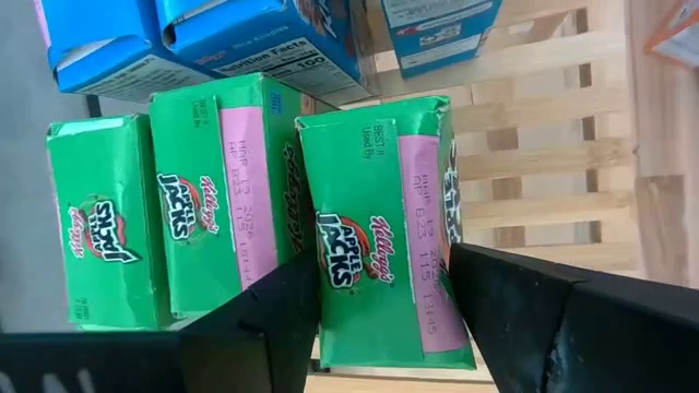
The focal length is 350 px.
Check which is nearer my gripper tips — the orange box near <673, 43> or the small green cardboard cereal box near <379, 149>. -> The small green cardboard cereal box.
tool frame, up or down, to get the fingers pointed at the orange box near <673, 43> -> Up.
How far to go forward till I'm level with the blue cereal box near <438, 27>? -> 4.5 cm.
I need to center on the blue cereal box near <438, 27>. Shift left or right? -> Right.
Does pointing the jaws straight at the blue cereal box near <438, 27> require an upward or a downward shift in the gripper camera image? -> Up.
